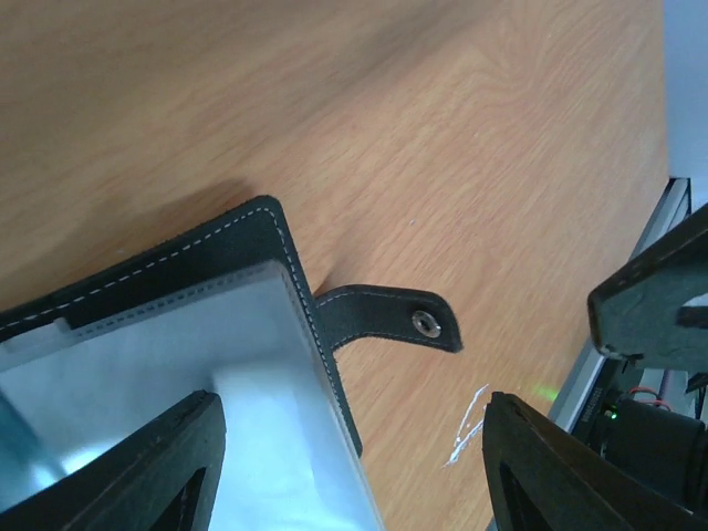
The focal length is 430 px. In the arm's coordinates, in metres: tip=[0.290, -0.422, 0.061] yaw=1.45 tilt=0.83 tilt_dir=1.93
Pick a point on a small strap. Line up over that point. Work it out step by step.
Small strap: pixel (355, 312)
Going straight down, the gripper lands at: (331, 405)
Gap right in the picture ≈ 0.036 m
Gap up in the picture ≈ 0.012 m
Picture right, in the arm's axes = (cos(yaw), sin(yaw)) = (cos(1.45), sin(1.45)) = (0.121, 0.993)
Picture up, in the arm's axes = (-sin(yaw), cos(yaw)) = (-0.993, 0.121)
Move = gap right × picture right + gap up × picture up = 0.036 × (0.121, 0.993) + 0.012 × (-0.993, 0.121) = (-0.008, 0.037) m
New position = tip + move = (0.290, -0.422) + (-0.008, 0.037) = (0.282, -0.385) m
Distance to move = √((-0.008)² + 0.037²) = 0.038 m
Lined up already (within 0.02 m)? 0.038 ≥ 0.02, so no
